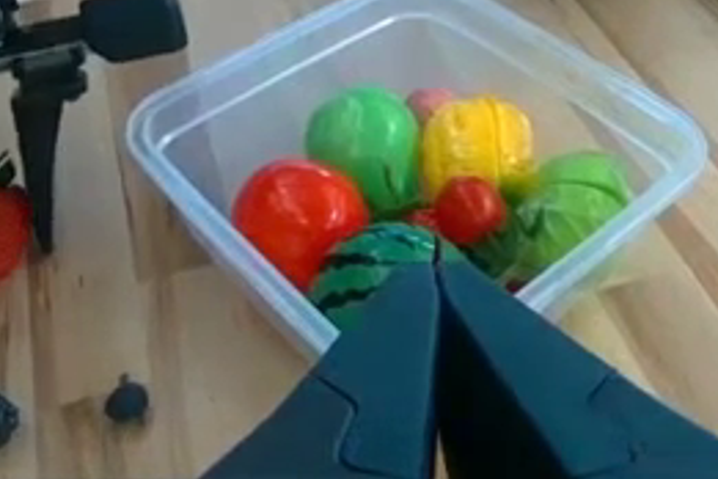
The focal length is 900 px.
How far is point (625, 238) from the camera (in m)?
0.30
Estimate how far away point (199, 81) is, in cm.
36.1
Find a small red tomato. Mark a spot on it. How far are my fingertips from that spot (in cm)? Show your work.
Where the fingertips would meet: pixel (439, 301), depth ≈ 10.9 cm
Small red tomato: pixel (466, 202), depth ≈ 34.3 cm
Forward = object depth - fingertip depth = 34.3 - 10.9 = 23.4 cm
Right of the fingertips ≈ 3.3 cm
Down from the fingertips ≈ 0.2 cm
Total distance = sqrt(forward^2 + right^2 + down^2) = sqrt(23.4^2 + 3.3^2 + 0.2^2) = 23.6 cm
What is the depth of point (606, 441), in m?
0.06
